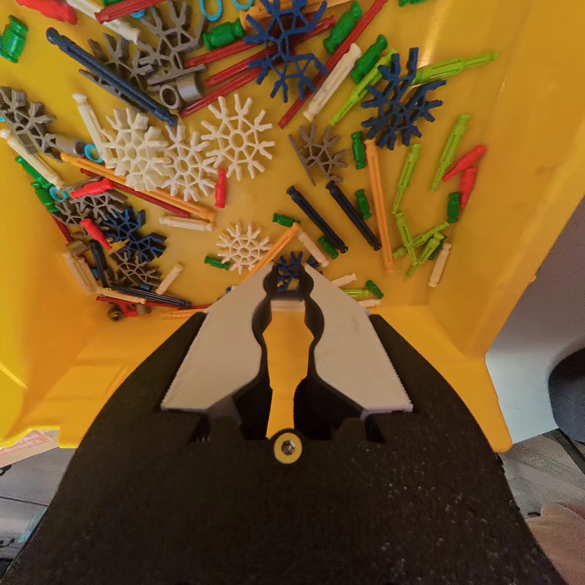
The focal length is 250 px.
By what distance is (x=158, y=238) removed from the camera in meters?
0.163

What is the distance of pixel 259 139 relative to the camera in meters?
0.132

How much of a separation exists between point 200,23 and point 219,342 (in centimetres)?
13.3

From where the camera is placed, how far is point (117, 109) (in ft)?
0.396

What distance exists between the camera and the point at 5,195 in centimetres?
13.6

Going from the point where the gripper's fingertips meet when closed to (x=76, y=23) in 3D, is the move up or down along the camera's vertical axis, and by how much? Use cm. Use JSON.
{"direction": "up", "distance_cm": 10.4}

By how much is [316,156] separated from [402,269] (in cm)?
9.9

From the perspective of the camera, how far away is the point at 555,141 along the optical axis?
0.097 m

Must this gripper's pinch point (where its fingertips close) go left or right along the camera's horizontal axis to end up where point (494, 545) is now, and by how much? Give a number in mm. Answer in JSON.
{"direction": "right", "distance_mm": 33}

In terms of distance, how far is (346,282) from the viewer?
0.181 m

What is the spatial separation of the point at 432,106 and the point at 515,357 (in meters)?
0.239

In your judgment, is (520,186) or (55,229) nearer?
(520,186)

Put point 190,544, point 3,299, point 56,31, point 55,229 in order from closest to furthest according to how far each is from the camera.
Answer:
point 190,544 → point 56,31 → point 3,299 → point 55,229

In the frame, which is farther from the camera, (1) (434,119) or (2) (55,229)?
(2) (55,229)

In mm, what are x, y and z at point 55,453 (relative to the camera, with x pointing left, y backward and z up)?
(1994, -2066, -1353)

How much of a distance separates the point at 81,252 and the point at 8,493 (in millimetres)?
4366

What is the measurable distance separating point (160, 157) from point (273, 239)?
0.076m

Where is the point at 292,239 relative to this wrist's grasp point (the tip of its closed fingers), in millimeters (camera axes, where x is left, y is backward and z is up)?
(0, -13, 22)

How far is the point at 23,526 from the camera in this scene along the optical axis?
307.1 centimetres

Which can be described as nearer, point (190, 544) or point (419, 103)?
point (190, 544)

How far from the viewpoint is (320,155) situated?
13.0 cm

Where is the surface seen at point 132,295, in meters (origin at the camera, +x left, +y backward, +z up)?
(0.121, -0.186, -0.002)

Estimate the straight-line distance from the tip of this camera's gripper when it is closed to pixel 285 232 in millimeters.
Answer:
26

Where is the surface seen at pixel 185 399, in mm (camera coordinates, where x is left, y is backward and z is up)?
(29, -65, -29)

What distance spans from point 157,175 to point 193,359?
11.4 cm

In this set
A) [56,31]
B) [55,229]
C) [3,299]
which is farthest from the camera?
[55,229]

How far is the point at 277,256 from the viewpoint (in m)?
0.173
